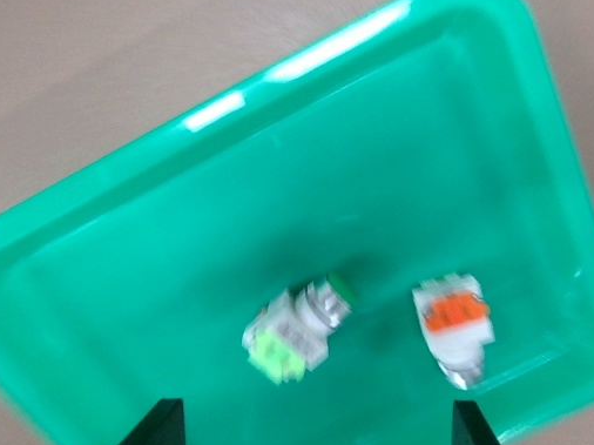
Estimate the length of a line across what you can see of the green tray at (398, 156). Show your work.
Physical size ≈ 32.7 cm
Edges: (37, 428), (576, 158)
Size in the image = √((576 − 37)² + (428 − 158)²) = 603 px
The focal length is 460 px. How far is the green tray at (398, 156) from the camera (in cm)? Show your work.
Distance = focal length × physical size ÷ size in the image = 460 × 32.7 ÷ 603 = 24.9 cm
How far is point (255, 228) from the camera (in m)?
0.261
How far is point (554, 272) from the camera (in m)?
0.280
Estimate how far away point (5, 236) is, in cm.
21.6
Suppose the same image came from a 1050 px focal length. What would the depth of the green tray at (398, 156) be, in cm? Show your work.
Distance = focal length × physical size ÷ size in the image = 1050 × 32.7 ÷ 603 = 56.9 cm
